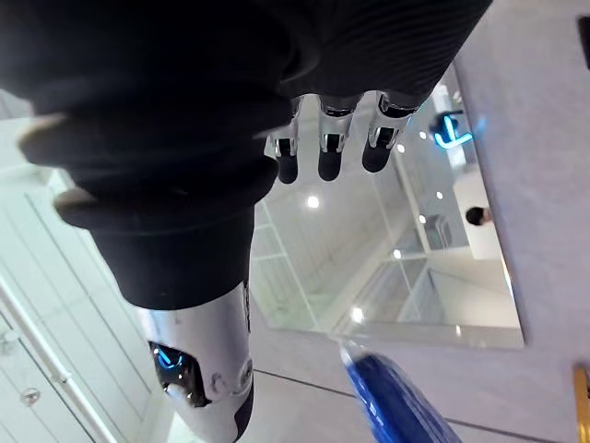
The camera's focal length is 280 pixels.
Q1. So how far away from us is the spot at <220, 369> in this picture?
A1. 73 millimetres

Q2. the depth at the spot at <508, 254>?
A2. 396 millimetres

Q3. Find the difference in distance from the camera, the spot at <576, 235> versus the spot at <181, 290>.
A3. 282 millimetres

